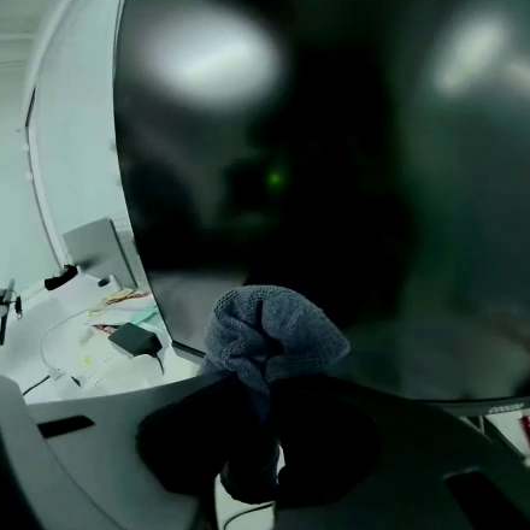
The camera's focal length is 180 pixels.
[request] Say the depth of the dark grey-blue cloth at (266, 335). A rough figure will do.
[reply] Somewhere near 8 cm.
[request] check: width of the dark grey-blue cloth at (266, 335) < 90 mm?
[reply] Yes.
